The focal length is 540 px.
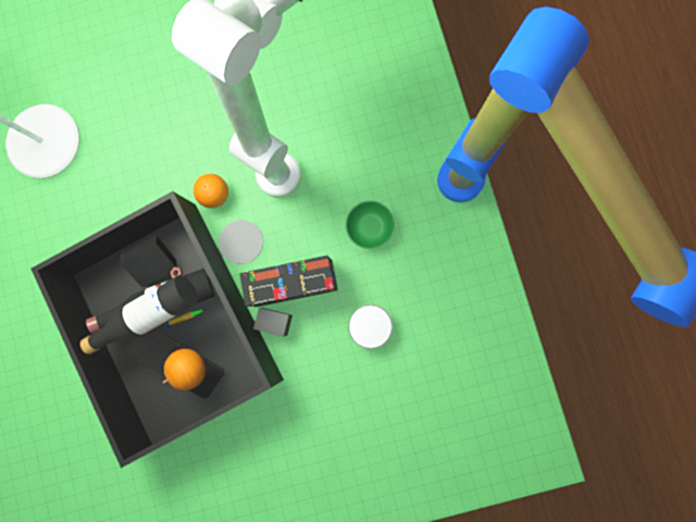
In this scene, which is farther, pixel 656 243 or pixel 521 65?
pixel 656 243

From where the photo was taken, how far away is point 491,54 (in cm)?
180.5

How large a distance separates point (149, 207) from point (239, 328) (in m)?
0.281

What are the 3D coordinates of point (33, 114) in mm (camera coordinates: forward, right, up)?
(1142, -661, 307)

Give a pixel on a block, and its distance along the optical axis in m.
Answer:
(273, 322), 1.033 m

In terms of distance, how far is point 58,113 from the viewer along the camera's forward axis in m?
1.138

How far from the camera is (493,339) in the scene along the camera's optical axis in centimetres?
104.3

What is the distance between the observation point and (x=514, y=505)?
5.441ft

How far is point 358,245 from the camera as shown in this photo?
105.3cm

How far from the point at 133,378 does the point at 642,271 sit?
921 millimetres

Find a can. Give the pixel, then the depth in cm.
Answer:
(370, 326), 102.8 cm

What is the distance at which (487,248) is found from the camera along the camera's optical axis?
106.1 cm

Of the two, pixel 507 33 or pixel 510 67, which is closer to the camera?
pixel 510 67

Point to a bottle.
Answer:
[145,313]

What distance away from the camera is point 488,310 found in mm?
1049

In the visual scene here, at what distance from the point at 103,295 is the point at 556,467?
3.094 ft

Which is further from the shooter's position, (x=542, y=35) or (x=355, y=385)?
(x=355, y=385)

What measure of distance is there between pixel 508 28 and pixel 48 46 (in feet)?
4.514

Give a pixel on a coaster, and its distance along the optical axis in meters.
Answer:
(240, 241), 1.095 meters

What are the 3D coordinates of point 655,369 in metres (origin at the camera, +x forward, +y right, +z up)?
(1.667, 0.942, -0.332)

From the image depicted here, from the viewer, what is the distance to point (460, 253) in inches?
41.88
